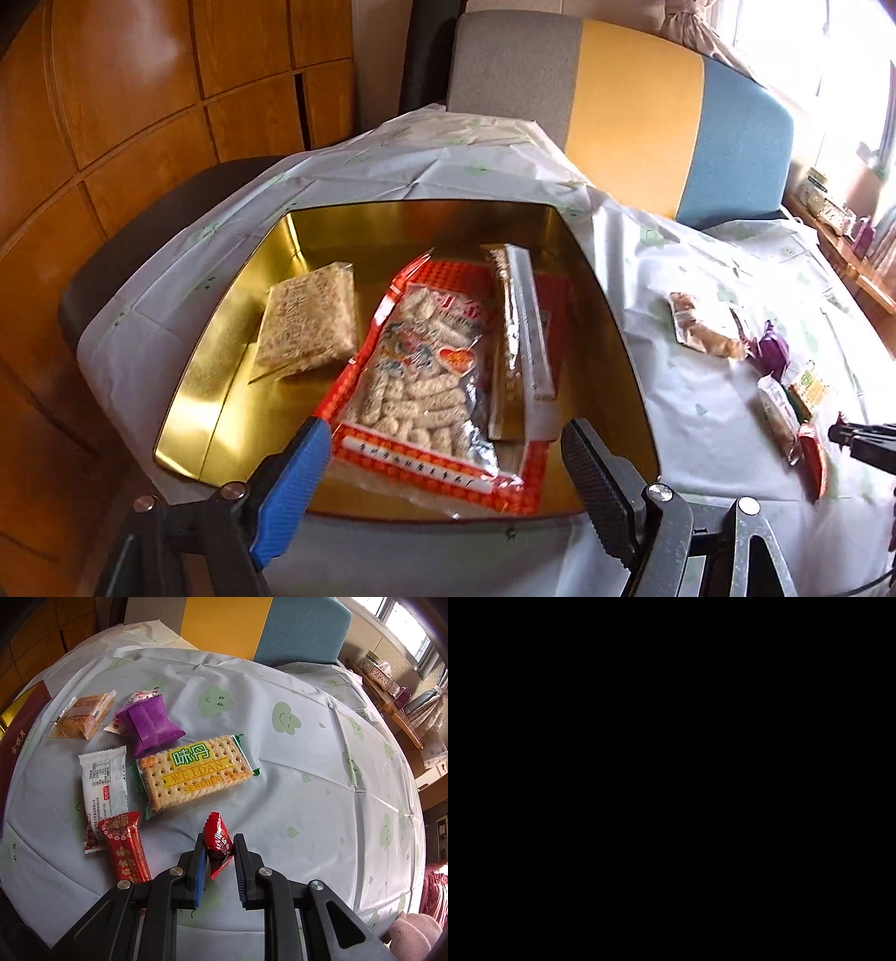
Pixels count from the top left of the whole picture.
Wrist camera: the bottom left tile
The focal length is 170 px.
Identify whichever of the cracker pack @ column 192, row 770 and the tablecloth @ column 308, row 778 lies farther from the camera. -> The tablecloth
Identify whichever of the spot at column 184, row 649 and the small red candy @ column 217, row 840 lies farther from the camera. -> The spot at column 184, row 649
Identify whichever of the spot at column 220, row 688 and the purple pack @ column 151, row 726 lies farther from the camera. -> The spot at column 220, row 688
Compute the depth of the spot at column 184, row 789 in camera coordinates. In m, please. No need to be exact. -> About 0.13m
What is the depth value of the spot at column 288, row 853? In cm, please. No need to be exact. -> About 14cm
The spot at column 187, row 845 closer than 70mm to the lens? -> No
